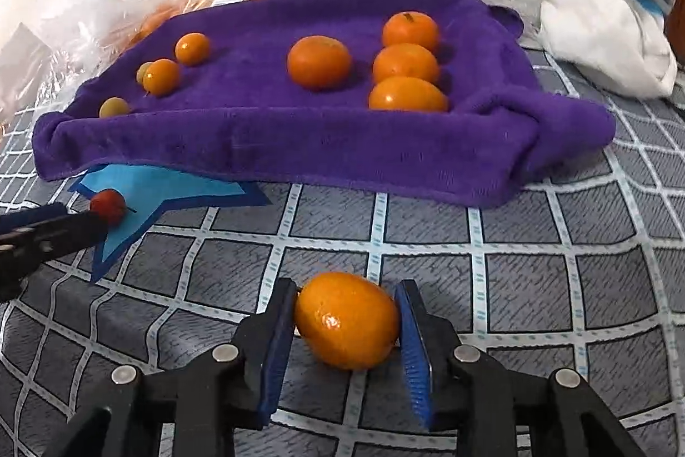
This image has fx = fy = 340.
Query: If a printed copy of the photo were rotated by 180 degrees twice, where would the purple cloth at column 238, row 120 be, right or left?
a: right
b: left
Result: b
Query: After a pan to centre the purple cloth at column 238, row 120 that stops halfway, on which side of centre does the purple cloth at column 238, row 120 remain, left or right?
a: right
b: left
Result: b
